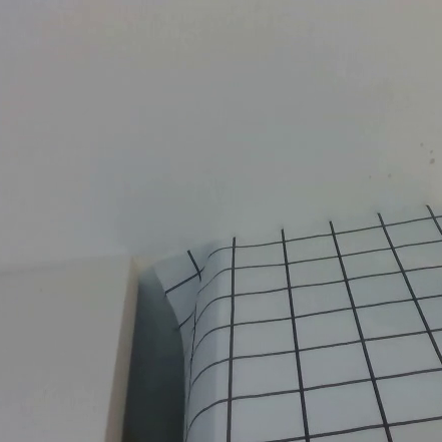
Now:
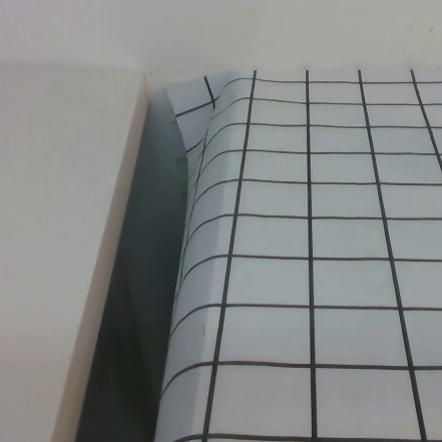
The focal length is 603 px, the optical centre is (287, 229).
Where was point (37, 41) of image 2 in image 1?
[29, 246]
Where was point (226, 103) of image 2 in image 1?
[210, 275]
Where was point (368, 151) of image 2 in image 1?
[349, 306]
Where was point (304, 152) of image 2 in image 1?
[288, 318]
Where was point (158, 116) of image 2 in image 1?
[149, 294]
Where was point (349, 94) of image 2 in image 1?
[324, 248]
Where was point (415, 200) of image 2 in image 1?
[400, 353]
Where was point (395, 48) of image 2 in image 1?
[359, 198]
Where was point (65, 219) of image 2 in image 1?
[67, 428]
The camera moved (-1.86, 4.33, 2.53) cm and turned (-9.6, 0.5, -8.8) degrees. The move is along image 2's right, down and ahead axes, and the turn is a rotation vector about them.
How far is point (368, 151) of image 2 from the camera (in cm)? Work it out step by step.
Same point in image 1: (349, 306)
Lens distortion: small
With the camera's turn undone = (349, 306) rotated by (9.6, -0.5, 8.8) degrees = (339, 213)
Shift in y = 213 - 151 = 62 px
Pixels from centre = 213 - 229 = -16 px
Depth = (focal length * move down - pixels from centre * move ahead) / shift = (603 * 4.33 - (-16) * 2.53) / 62 = (2610.99 - (-40.48)) / 62 = 2651.47 / 62 = 42.8 cm
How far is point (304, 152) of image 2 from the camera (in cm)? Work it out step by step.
Same point in image 1: (288, 318)
Lens distortion: small
With the camera's turn undone = (288, 318) rotated by (9.6, -0.5, 8.8) degrees = (277, 215)
Shift in y = 215 - 152 = 63 px
Pixels from centre = 215 - 229 = -14 px
Depth = (focal length * move down - pixels from centre * move ahead) / shift = (603 * 4.33 - (-14) * 2.53) / 63 = (2610.99 - (-35.42)) / 63 = 2646.41 / 63 = 42.0 cm
